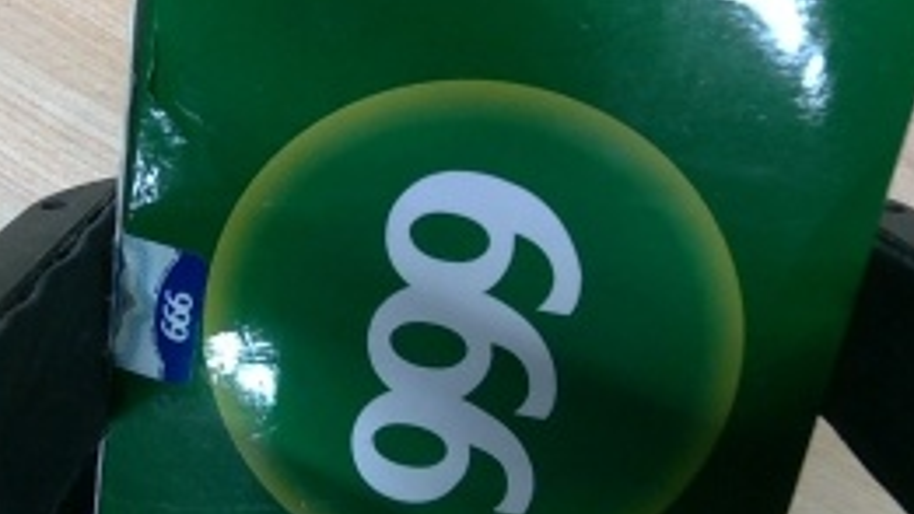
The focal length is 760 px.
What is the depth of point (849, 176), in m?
0.063
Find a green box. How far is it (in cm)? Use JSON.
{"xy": [516, 138], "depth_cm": 6.4}
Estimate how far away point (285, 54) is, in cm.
6.5
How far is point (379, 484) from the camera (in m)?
0.072
